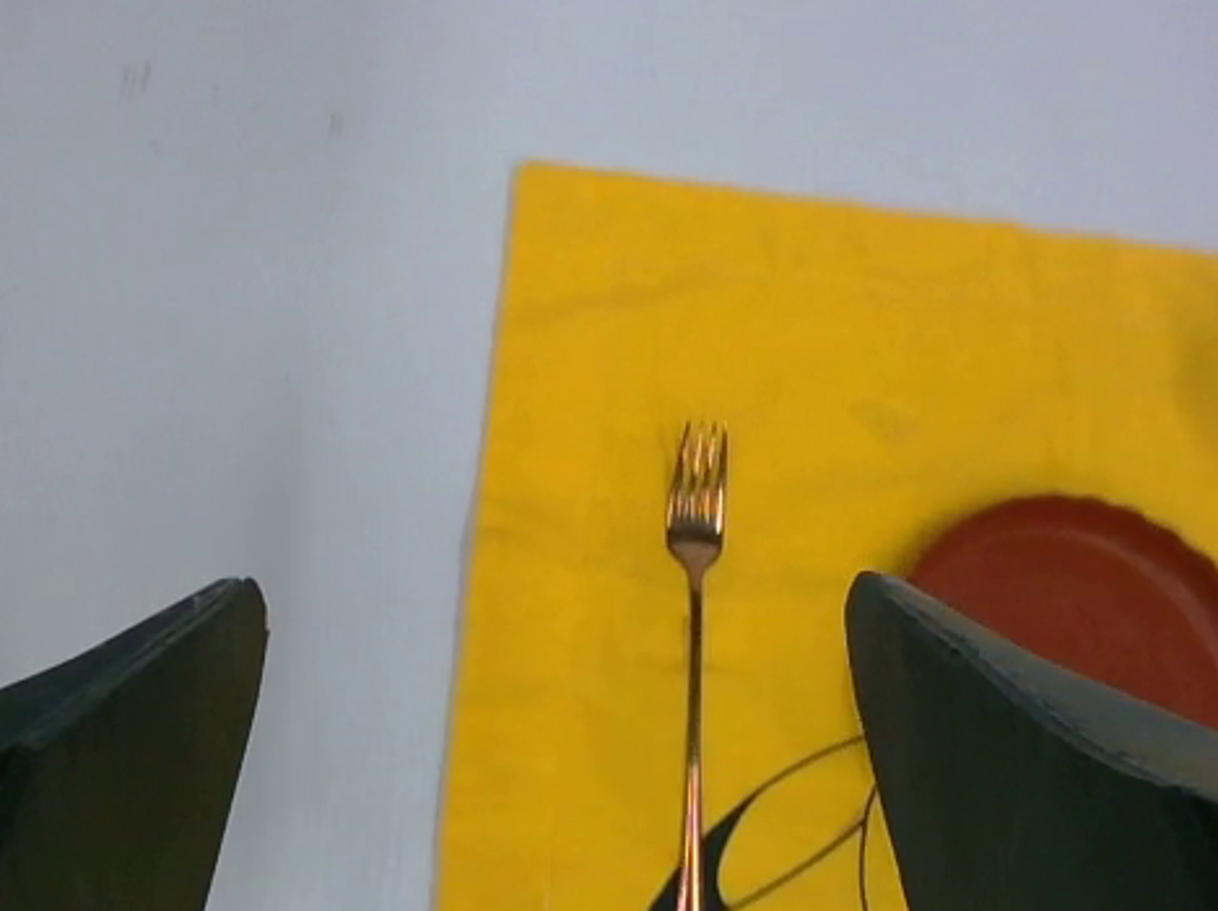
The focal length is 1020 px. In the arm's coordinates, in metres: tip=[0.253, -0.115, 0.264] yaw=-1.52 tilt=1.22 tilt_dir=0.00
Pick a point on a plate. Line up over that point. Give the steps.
Plate: pixel (1099, 590)
Going straight down, the gripper lands at: (471, 749)
Gap right in the picture ~ 0.263 m
Gap up in the picture ~ 0.068 m
Picture right, in the arm's axes = (cos(yaw), sin(yaw)) = (cos(-1.52), sin(-1.52)) = (0.051, -0.999)
Picture up, in the arm's axes = (-sin(yaw), cos(yaw)) = (0.999, 0.051)
Move = gap right * picture right + gap up * picture up = 0.263 * (0.051, -0.999) + 0.068 * (0.999, 0.051) = (0.081, -0.259) m
Goal = tip + move = (0.253, -0.115) + (0.081, -0.259) = (0.334, -0.374) m
Length of the move = sqrt(0.081**2 + (-0.259)**2) = 0.271 m
Lined up before moving (within 0.02 m)? 0.271 >= 0.02, so no
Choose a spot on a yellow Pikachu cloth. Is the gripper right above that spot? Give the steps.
Yellow Pikachu cloth: pixel (905, 369)
Going straight down, the gripper lands at: (471, 749)
Gap right in the picture ~ 0.189 m
Gap up in the picture ~ 0.168 m
Picture right, in the arm's axes = (cos(yaw), sin(yaw)) = (cos(-1.52), sin(-1.52)) = (0.051, -0.999)
Picture up, in the arm's axes = (-sin(yaw), cos(yaw)) = (0.999, 0.051)
Move = gap right * picture right + gap up * picture up = 0.189 * (0.051, -0.999) + 0.168 * (0.999, 0.051) = (0.177, -0.180) m
Goal = tip + move = (0.253, -0.115) + (0.177, -0.180) = (0.430, -0.295) m
Length of the move = sqrt(0.177**2 + (-0.180)**2) = 0.252 m
Lined up (within 0.02 m)? 0.252 >= 0.02, so no
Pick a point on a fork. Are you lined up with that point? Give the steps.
Fork: pixel (697, 497)
Going straight down, the gripper lands at: (471, 749)
Gap right in the picture ~ 0.090 m
Gap up in the picture ~ 0.103 m
Picture right, in the arm's axes = (cos(yaw), sin(yaw)) = (cos(-1.52), sin(-1.52)) = (0.051, -0.999)
Picture up, in the arm's axes = (-sin(yaw), cos(yaw)) = (0.999, 0.051)
Move = gap right * picture right + gap up * picture up = 0.090 * (0.051, -0.999) + 0.103 * (0.999, 0.051) = (0.107, -0.085) m
Goal = tip + move = (0.253, -0.115) + (0.107, -0.085) = (0.360, -0.200) m
Length of the move = sqrt(0.107**2 + (-0.085)**2) = 0.137 m
Lined up (within 0.02 m)? 0.137 >= 0.02, so no
